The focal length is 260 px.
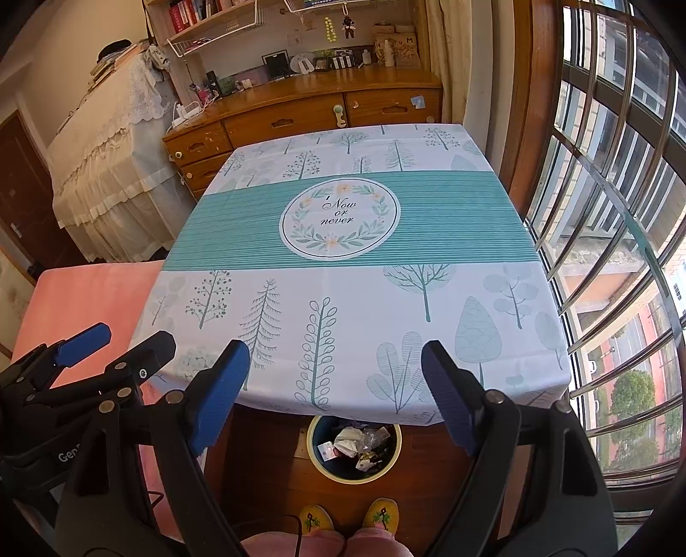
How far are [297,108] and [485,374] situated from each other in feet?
3.153

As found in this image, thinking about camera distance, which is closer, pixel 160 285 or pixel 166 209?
pixel 160 285

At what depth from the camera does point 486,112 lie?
0.629m

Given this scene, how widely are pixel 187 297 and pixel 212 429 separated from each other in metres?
0.379

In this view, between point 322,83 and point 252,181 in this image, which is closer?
point 252,181

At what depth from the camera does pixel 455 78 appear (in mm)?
591

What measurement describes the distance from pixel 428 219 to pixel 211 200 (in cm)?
47.8

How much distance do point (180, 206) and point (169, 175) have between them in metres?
0.186

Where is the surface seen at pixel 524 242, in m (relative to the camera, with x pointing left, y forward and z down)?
(-0.292, 0.331, -0.041)

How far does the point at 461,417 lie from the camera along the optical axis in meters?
0.072

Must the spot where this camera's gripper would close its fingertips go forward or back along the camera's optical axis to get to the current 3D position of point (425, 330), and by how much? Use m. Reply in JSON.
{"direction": "forward", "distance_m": 0.160}

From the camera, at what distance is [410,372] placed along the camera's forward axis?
0.865 ft

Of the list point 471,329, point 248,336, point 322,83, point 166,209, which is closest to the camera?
point 471,329

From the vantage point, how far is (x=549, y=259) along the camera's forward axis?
66.9 cm

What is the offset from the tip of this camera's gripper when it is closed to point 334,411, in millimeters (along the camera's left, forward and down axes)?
(3, 138, 126)

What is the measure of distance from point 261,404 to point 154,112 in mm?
1379

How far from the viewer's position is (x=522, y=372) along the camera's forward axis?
0.753 ft

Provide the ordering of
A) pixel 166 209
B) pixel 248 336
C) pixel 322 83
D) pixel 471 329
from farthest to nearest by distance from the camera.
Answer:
pixel 166 209 → pixel 322 83 → pixel 248 336 → pixel 471 329

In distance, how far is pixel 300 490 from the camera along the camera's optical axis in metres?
0.661

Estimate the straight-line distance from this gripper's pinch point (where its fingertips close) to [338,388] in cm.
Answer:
16.8

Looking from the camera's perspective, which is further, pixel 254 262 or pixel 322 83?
pixel 322 83

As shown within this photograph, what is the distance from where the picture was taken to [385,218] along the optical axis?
1.353 feet

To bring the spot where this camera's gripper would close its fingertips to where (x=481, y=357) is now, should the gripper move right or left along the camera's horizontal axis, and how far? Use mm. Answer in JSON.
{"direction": "right", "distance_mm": 164}

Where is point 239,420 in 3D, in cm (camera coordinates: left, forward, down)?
(37.2, 84.5, 58.6)

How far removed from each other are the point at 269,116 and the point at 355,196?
662mm

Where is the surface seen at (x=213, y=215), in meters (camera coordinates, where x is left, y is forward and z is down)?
(0.264, 0.517, -0.114)

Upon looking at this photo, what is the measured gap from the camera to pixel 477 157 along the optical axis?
1.595ft
